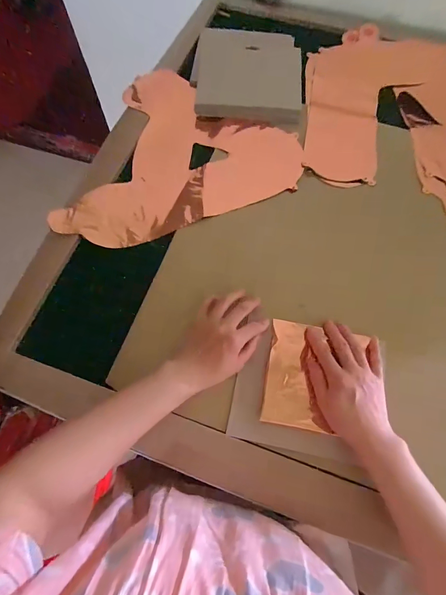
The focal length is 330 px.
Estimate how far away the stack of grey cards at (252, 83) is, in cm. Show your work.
Edges: (190, 77), (301, 77)
True span ≈ 21.3 cm
Span in the image = 301 − 190 = 111 px
Depth = focal length × true span / span in the image = 330 × 21.3 / 111 = 63.3 cm
